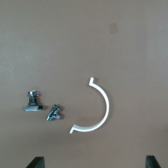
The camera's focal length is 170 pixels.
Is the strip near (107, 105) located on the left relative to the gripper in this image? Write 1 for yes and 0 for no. 0
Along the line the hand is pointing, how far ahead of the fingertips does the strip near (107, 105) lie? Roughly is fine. about 0.39 metres
